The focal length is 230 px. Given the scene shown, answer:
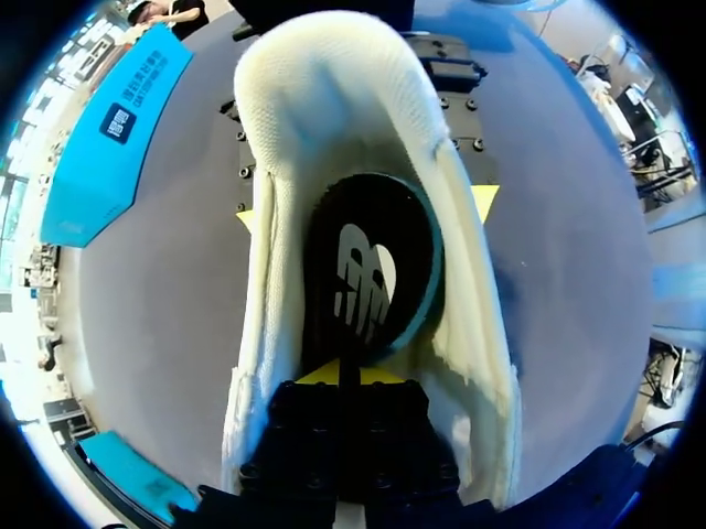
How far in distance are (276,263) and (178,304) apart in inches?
6.77

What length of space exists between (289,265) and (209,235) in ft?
0.463

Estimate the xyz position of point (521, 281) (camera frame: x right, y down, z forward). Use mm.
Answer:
(114, 8, 126)

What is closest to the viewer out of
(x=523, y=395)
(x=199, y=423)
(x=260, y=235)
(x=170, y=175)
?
(x=260, y=235)

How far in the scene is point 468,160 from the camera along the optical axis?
0.258 feet

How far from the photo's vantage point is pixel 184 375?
0.528 feet

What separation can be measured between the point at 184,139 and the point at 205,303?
0.643ft

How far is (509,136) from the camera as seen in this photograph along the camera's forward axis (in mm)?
132

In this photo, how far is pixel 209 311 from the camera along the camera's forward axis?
0.160 m

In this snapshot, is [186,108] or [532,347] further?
[186,108]

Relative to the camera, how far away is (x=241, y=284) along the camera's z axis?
0.157m

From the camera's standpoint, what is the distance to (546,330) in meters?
0.119

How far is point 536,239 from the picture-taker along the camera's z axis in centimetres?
12.5

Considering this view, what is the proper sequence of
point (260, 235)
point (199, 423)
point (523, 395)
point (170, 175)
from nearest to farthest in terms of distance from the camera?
point (260, 235), point (523, 395), point (199, 423), point (170, 175)

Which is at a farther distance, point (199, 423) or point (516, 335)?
point (199, 423)

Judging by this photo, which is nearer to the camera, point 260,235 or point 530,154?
point 260,235

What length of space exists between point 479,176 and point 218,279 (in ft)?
0.591

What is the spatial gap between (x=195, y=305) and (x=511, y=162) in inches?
10.87

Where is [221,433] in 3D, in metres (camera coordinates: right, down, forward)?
(-0.120, 0.152, 0.151)

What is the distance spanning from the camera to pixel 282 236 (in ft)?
0.213

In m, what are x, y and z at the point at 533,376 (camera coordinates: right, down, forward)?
(0.133, 0.077, 0.117)

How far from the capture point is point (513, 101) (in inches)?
5.18
